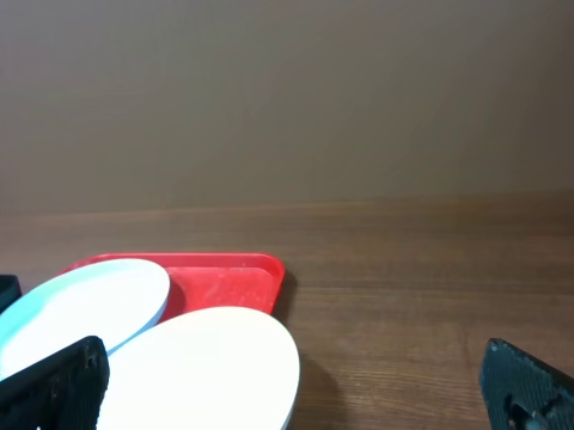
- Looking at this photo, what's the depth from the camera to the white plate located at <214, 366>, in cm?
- Approx. 33 centimeters
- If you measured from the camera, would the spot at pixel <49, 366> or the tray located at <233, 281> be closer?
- The spot at pixel <49, 366>
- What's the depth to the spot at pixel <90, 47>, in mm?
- Approx. 587 millimeters
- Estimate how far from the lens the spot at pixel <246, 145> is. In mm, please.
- Approx. 610 millimeters
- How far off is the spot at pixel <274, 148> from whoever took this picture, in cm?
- Approx. 60 centimeters
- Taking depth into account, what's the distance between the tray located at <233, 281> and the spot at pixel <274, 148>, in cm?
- Approx. 24 centimeters
